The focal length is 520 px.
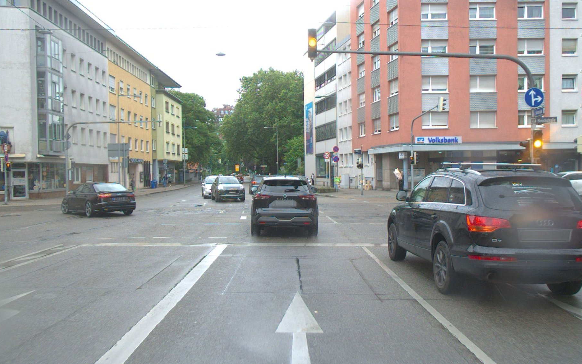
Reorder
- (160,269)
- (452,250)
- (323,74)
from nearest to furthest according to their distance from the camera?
(452,250), (160,269), (323,74)

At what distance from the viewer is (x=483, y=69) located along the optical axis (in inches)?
1622

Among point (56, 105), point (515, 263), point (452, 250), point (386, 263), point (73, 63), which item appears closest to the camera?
point (515, 263)

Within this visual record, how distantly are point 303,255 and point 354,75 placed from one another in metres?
43.8

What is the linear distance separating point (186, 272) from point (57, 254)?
3.80 metres

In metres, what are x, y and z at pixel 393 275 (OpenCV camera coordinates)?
(1.68, 1.47, 8.49)

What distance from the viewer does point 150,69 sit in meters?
69.6

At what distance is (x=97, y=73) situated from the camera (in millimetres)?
50777

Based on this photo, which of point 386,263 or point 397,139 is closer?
point 386,263

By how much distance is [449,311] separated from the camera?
20.5ft

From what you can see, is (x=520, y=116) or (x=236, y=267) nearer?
(x=236, y=267)

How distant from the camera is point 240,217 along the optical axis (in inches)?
802

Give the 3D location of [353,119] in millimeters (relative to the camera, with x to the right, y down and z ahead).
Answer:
(6426, -6062, 52635)

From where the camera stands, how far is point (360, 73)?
169 ft

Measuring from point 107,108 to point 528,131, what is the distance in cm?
3979

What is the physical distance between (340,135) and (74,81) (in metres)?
28.4

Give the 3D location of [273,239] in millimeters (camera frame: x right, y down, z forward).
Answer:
(-443, 1418, 13379)

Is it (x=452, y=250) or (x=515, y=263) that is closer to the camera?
(x=515, y=263)

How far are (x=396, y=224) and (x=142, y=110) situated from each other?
60728 millimetres

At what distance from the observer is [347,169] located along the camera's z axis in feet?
185

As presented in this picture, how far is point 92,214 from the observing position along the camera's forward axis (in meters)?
21.1

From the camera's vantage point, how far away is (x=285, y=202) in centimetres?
1298

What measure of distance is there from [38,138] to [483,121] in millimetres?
34538
